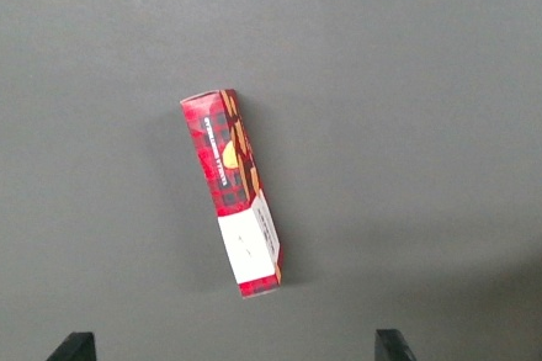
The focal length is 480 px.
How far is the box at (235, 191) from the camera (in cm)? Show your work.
Real span ≈ 21.0 cm
Endpoints: (206, 93), (265, 289)
Apparent span = √((265 - 206)² + (289 - 93)²) = 205 px
Distance = focal length × real span / apparent span = 480 × 21.0 / 205 = 49.2 cm
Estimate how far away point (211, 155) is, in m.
0.476
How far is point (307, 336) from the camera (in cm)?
61.5
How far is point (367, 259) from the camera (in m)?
0.591
